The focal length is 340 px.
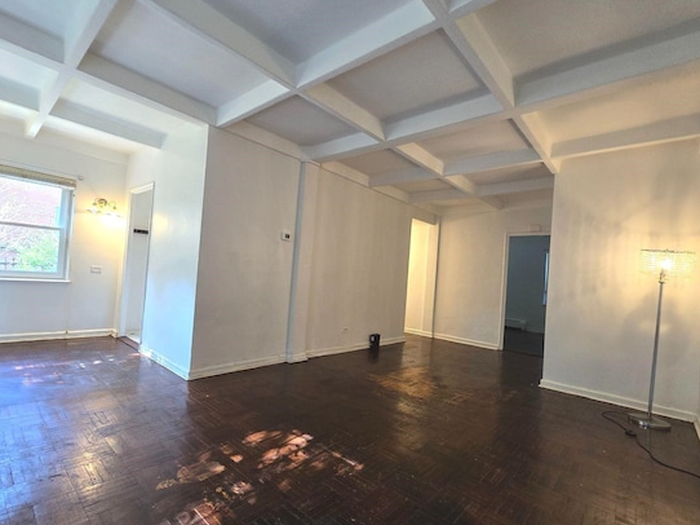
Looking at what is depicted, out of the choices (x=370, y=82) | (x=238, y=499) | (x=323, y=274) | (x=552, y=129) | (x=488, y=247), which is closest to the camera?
(x=238, y=499)

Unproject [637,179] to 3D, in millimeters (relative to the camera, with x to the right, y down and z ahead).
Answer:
(3207, -922, 4042)

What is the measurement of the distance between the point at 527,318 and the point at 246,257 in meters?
8.18

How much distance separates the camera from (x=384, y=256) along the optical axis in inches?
254

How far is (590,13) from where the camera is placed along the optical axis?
222 cm

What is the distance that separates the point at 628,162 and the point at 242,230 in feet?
14.9

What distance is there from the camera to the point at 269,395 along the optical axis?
3.44 m

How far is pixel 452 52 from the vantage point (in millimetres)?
2618

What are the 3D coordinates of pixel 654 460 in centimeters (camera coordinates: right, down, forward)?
(231, 152, 267)

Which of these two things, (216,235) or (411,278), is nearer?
(216,235)

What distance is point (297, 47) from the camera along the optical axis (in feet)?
8.83

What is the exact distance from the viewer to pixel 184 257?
4007 millimetres

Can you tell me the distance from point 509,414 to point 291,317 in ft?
9.42

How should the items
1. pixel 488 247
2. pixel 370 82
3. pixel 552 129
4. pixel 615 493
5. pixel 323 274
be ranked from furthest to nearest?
pixel 488 247 > pixel 323 274 > pixel 552 129 > pixel 370 82 > pixel 615 493

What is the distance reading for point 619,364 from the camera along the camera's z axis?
3.99 m

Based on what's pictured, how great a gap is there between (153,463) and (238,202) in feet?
9.38

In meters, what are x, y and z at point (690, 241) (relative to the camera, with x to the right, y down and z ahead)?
(3.52, -0.21, 3.74)

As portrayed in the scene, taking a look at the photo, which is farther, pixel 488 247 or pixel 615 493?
pixel 488 247

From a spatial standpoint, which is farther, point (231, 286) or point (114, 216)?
point (114, 216)

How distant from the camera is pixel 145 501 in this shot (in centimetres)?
173

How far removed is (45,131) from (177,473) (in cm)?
539

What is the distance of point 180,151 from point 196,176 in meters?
0.68

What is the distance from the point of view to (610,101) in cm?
320
